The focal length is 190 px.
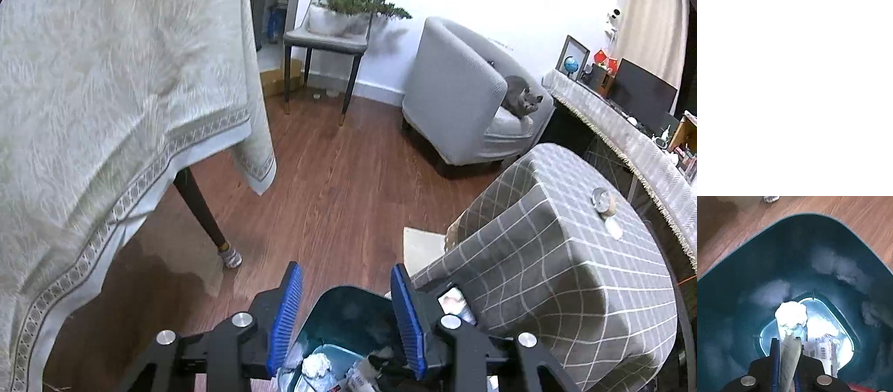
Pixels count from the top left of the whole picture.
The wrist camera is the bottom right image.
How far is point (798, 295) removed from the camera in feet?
1.420

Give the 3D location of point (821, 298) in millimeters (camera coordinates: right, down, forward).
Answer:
(59, 11, 435)

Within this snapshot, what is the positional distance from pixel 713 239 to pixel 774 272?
0.357 meters

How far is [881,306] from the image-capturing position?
8.59 inches

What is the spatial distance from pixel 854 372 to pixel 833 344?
0.241 feet

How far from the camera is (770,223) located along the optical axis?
518 millimetres

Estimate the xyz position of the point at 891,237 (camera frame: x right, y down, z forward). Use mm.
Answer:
(268, -154, 472)

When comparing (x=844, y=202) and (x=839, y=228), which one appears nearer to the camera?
(x=839, y=228)

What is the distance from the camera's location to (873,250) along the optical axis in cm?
46.8

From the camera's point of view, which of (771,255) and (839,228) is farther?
(771,255)

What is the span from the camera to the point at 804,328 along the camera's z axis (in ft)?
1.385

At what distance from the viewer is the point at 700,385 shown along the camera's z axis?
0.175 meters

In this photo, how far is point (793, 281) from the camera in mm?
343

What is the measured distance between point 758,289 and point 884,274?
0.601ft

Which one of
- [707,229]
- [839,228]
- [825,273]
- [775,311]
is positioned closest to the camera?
[839,228]

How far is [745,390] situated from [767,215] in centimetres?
52.8

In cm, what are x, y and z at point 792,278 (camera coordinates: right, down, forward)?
(-0.5, -2.6, 33.1)

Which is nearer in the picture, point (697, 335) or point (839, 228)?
point (839, 228)

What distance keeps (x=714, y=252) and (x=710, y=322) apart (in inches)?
13.24

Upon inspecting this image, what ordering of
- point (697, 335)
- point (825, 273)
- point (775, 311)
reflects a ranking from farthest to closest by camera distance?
point (775, 311) > point (825, 273) > point (697, 335)

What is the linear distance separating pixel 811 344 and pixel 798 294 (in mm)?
113

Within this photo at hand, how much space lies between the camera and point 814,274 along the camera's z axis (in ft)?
1.095

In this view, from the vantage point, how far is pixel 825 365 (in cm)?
37.1
